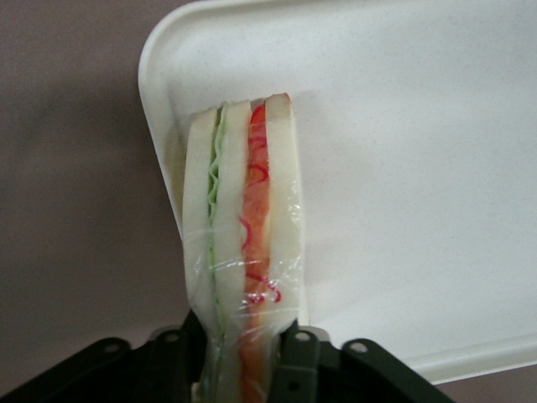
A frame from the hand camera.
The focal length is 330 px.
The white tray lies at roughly 175 mm from the camera.
